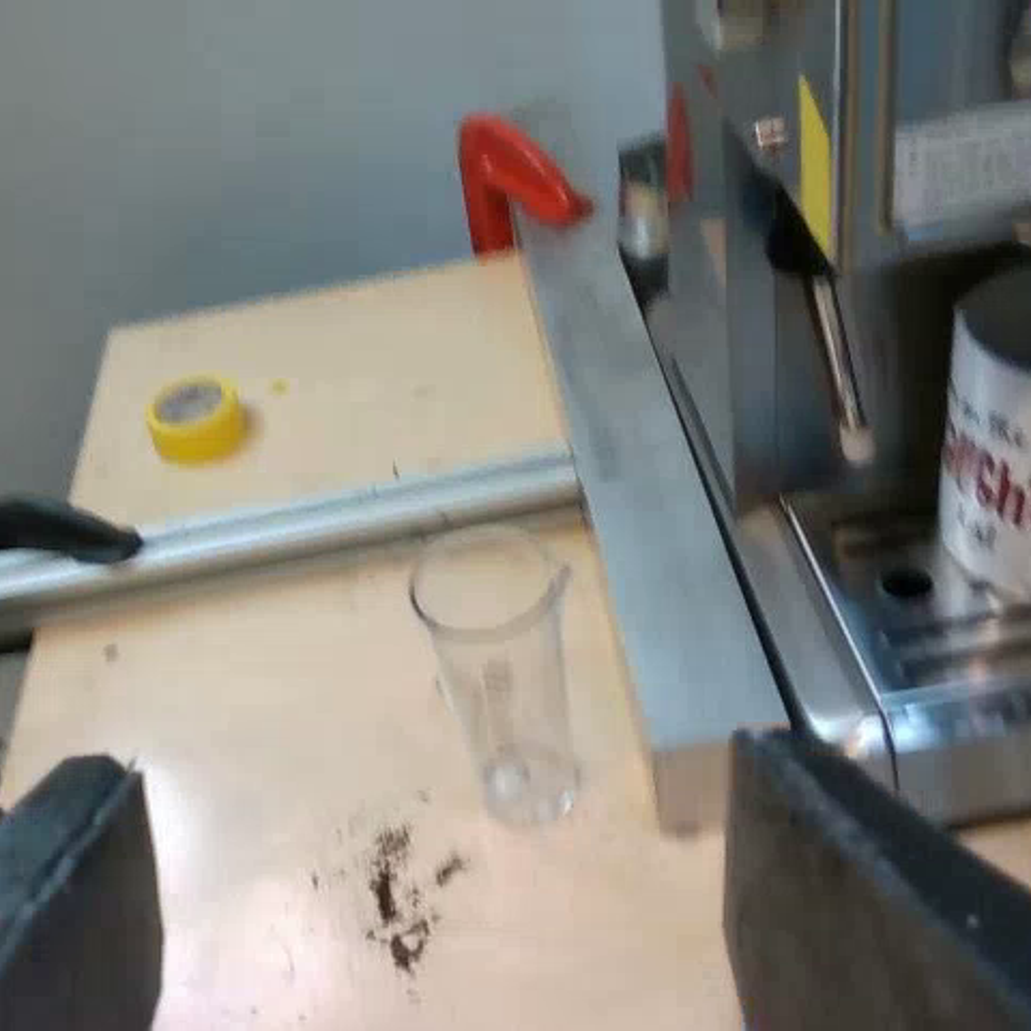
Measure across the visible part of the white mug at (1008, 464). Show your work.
True size ~ 11.9 cm
Edge pixels: (1008, 271), (1008, 600)
Apparent size = 600 - 271 = 329 px
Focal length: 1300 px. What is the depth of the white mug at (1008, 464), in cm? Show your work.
Depth = focal length * true size / apparent size = 1300 * 11.9 / 329 = 47.0 cm
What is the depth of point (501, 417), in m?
0.727
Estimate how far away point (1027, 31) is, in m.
0.311
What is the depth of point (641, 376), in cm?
63.9
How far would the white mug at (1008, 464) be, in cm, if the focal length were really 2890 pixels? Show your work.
Depth = focal length * true size / apparent size = 2890 * 11.9 / 329 = 104.5 cm
